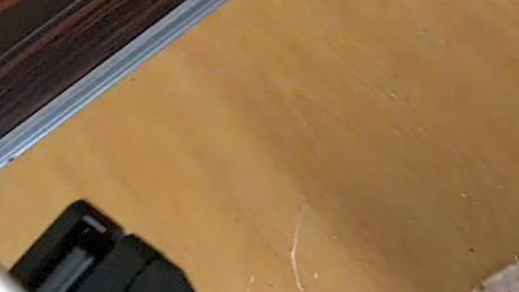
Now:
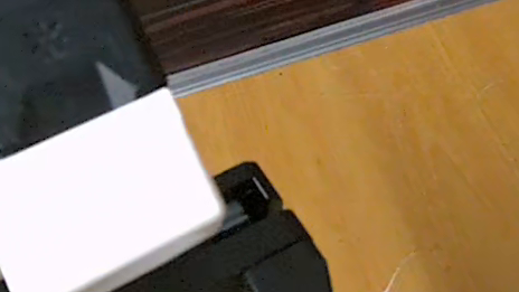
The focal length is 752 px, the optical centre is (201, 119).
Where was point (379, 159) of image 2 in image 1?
[249, 126]
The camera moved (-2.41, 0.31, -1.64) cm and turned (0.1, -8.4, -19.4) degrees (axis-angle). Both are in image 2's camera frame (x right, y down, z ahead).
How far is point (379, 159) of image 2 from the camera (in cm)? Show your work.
Same point in image 1: (249, 126)
Lens distortion: small
Corrected for the turn = (249, 126) rotated by (-0.1, 8.4, 19.4) degrees = (354, 162)
Shift in x = 354 - 379 = -25 px
Pixels from centre = 354 - 201 = 153 px
Depth = (focal length * move right - pixels from centre * move ahead) / shift = (752 * (-2.41) - 153 * (-1.64)) / (-25) = (-1812.32 - (-250.92)) / (-25) = -1561.4 / (-25) = 62.5 cm
